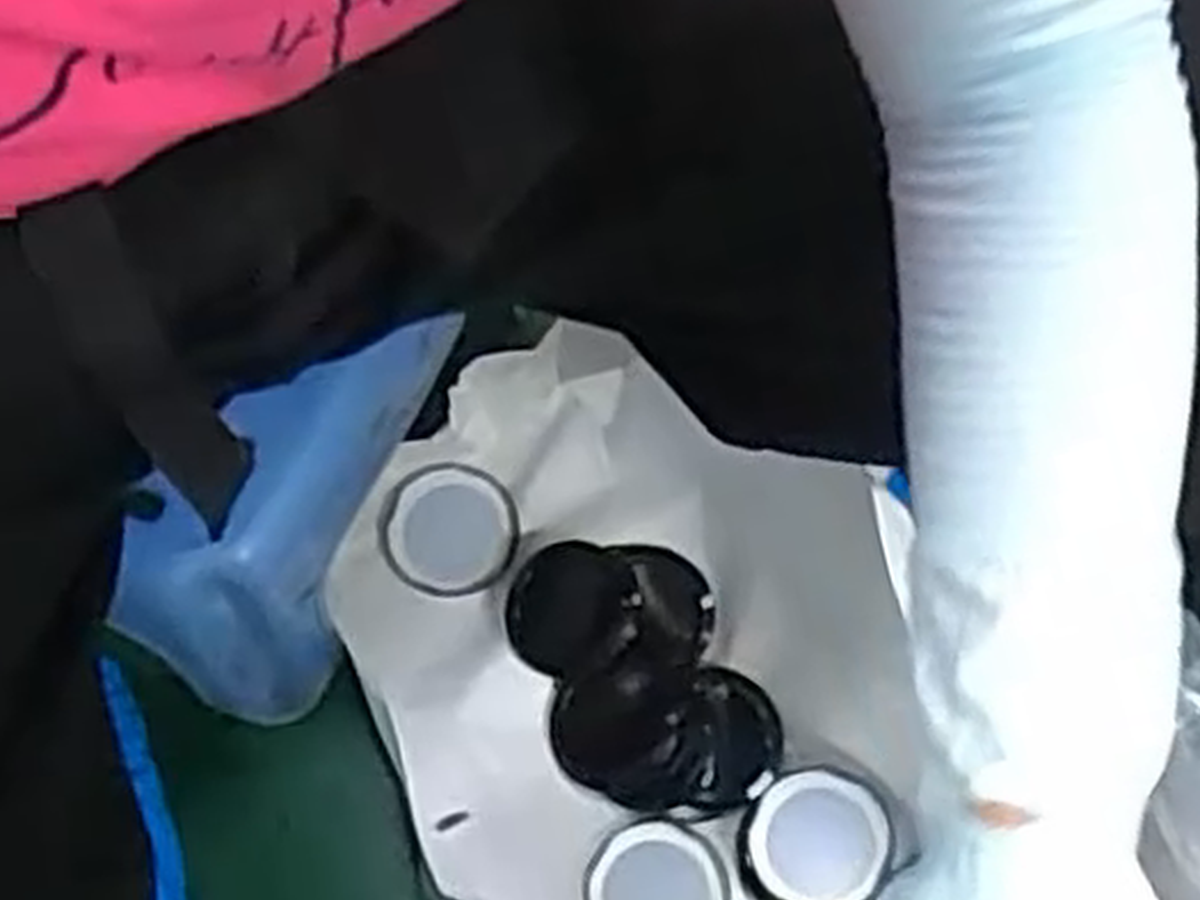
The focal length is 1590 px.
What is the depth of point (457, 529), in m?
0.789
